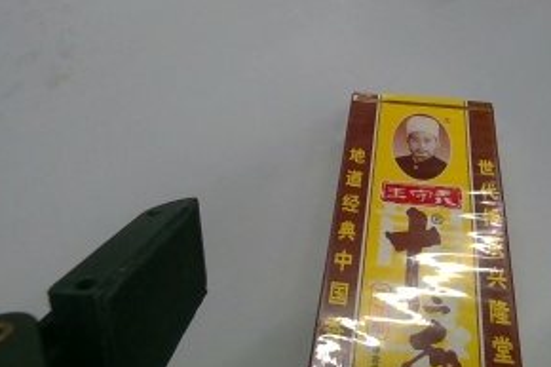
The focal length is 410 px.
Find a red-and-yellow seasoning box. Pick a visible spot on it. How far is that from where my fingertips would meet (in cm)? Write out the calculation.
Where the fingertips would meet: at (372, 219), depth ~ 11.4 cm
Red-and-yellow seasoning box: at (415, 348), depth ~ 11.4 cm
Ahead = object depth - fingertip depth = 11.4 - 11.4 = 0.0 cm
Right of the fingertips ~ 1.2 cm
Down from the fingertips ~ 3.6 cm
Total distance = sqrt(ahead**2 + right**2 + down**2) = sqrt(0.0**2 + 1.2**2 + 3.6**2) = 3.8 cm
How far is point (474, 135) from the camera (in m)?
0.159
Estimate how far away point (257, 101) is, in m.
0.205
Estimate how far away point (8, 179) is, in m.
0.180
